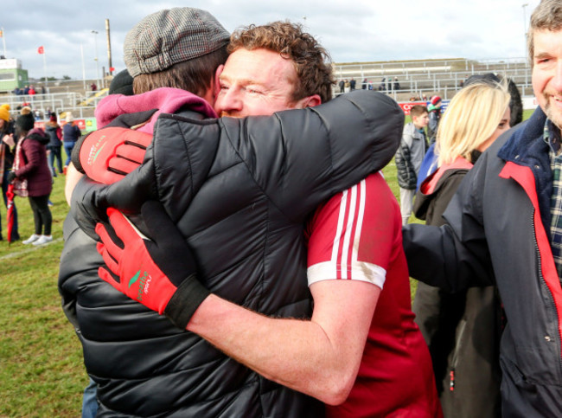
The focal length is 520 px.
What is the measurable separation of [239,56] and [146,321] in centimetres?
88

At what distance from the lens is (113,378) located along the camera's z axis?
142 centimetres

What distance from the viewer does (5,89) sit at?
169 ft

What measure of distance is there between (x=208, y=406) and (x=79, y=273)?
55 cm

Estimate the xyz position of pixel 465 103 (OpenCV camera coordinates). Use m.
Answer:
(1.19, -0.68, 3.35)

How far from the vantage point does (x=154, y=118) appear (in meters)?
1.48

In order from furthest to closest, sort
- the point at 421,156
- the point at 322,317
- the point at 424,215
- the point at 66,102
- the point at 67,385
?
the point at 66,102, the point at 421,156, the point at 67,385, the point at 424,215, the point at 322,317

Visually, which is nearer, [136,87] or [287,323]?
[287,323]

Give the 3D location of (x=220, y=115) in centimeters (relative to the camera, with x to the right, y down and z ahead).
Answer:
(-20, -32, 176)

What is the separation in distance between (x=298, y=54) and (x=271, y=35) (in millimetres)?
103

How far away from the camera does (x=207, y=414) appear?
4.33ft

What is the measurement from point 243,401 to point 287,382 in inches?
6.3

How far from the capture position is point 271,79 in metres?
1.62

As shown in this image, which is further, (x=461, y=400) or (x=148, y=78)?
(x=461, y=400)

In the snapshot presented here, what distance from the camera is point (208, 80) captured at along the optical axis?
1.76 meters

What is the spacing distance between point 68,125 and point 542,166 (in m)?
17.5

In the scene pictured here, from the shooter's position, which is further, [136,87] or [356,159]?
[136,87]

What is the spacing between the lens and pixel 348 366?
4.07 ft

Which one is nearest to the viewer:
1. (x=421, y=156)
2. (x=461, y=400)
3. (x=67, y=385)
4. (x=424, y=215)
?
(x=461, y=400)

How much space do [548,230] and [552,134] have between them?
1.14 feet

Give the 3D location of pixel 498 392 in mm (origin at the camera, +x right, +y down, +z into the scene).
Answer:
(1061, 895, 2543)

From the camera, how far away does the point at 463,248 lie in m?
2.11

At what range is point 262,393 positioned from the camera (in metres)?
1.35
